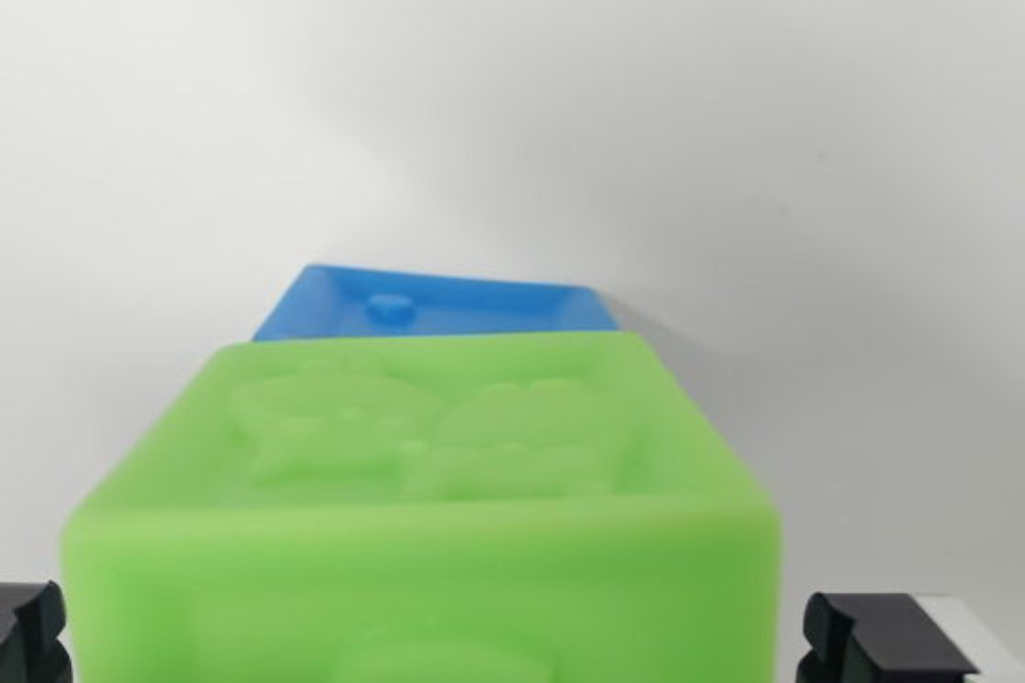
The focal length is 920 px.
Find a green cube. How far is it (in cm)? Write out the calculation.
Pixel: (392, 572)
Opposite edges: (64, 569), (776, 569)
Size in the image = 776 - 64 = 712 px
Physical size ≈ 5.4 cm
Distance = focal length × physical size / size in the image = 920 × 5.4 / 712 = 7.0 cm
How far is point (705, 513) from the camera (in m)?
0.071
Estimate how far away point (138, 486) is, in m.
0.074
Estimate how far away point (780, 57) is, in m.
0.156
